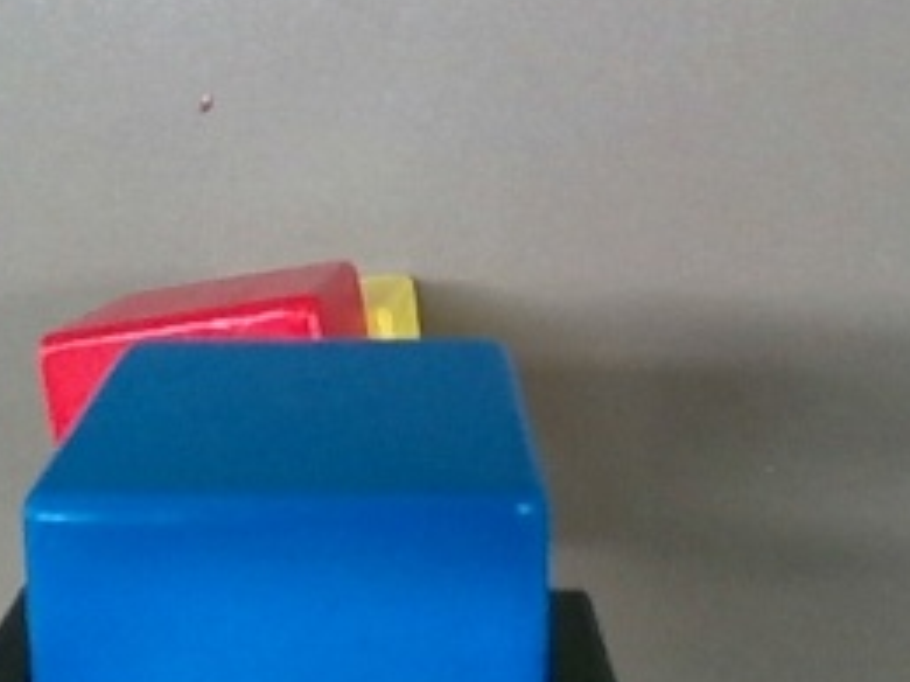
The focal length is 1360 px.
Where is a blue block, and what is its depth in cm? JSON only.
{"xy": [281, 536], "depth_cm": 12.5}
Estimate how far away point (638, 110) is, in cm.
31.0
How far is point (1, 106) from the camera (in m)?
0.325
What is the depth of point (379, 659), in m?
0.127
